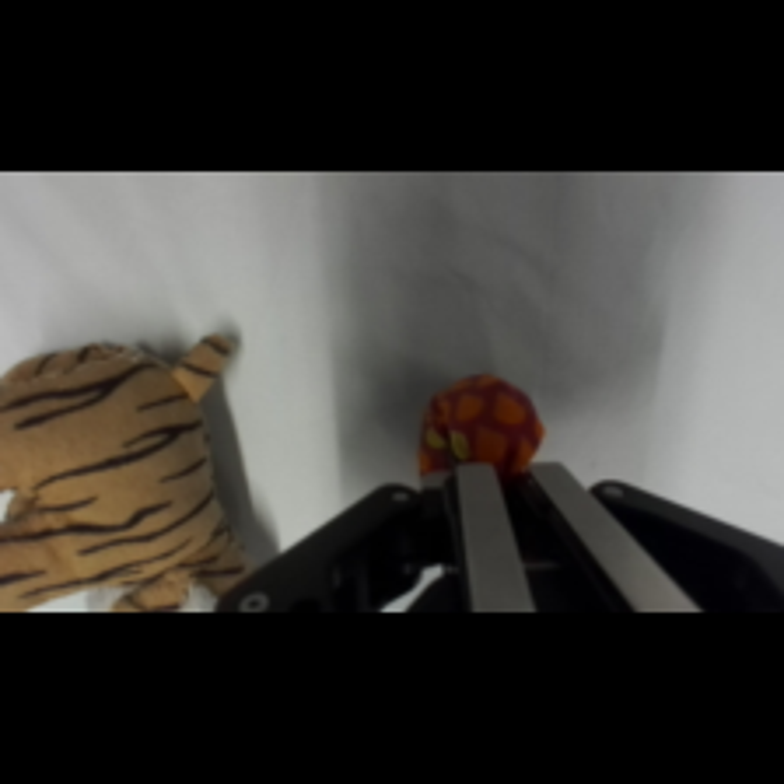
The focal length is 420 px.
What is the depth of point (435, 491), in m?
0.12
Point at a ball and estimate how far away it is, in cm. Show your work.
Pixel: (481, 425)
Edges: (421, 425), (540, 425)
Size in the image = 540 - 421 = 119 px
Actual size ≈ 3.8 cm
Depth = focal length * actual size / size in the image = 420 * 3.8 / 119 = 13.4 cm
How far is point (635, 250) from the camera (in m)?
0.15
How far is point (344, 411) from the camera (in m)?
0.17
